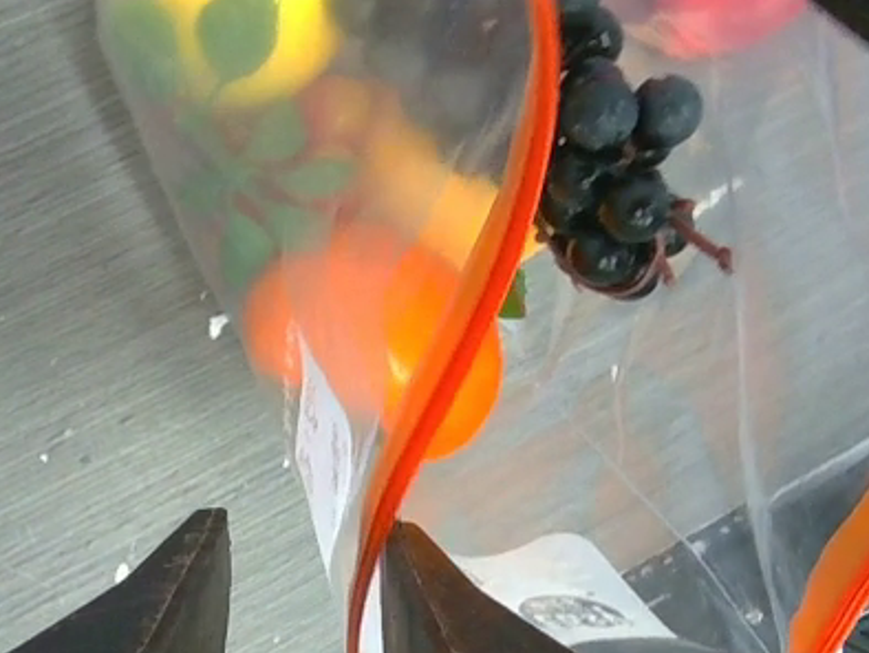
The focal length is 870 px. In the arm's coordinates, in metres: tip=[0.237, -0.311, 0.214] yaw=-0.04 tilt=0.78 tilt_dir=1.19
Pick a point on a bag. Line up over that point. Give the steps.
Bag: pixel (629, 367)
Where the gripper would land: (147, 396)
Offset right in the picture ≈ 0.218 m
Offset up in the picture ≈ 0.009 m
Picture right, in the arm's axes = (cos(yaw), sin(yaw)) = (cos(-0.04), sin(-0.04)) = (0.999, -0.040)
Picture up, in the arm's axes = (-sin(yaw), cos(yaw)) = (0.040, 0.999)
Move = offset right × picture right + offset up × picture up = 0.218 × (0.999, -0.040) + 0.009 × (0.040, 0.999) = (0.218, 0.000) m
Goal = tip + move = (0.237, -0.311) + (0.218, 0.000) = (0.455, -0.311) m
Distance to move = √(0.218² + 0.000²) = 0.218 m
Already lined up (within 0.02 m)? 0.218 ≥ 0.02, so no
